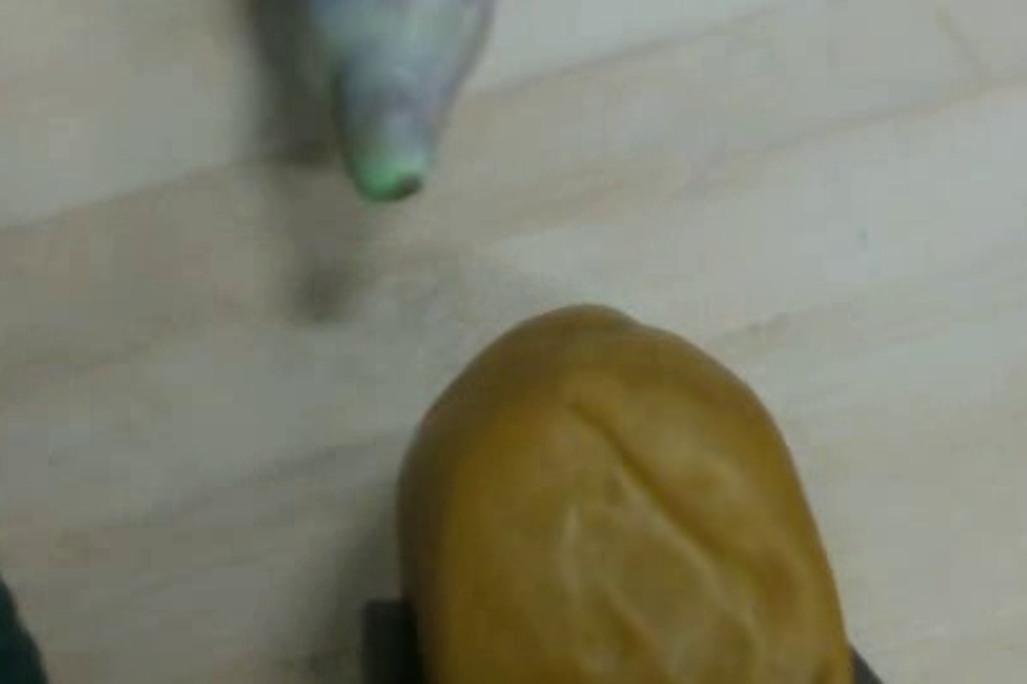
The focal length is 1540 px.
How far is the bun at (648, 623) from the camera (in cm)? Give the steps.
Actual size ~ 3.9 cm
Endpoints: (428, 680), (833, 576)
Size in pixels = sqrt((833 - 428)**2 + (680 - 576)**2) = 418 px
Distance from the camera = focal length * actual size / size in pixels = 1540 * 3.9 / 418 = 14.4 cm
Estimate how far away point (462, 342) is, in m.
0.213
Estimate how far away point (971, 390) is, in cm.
21.3
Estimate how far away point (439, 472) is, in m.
0.150
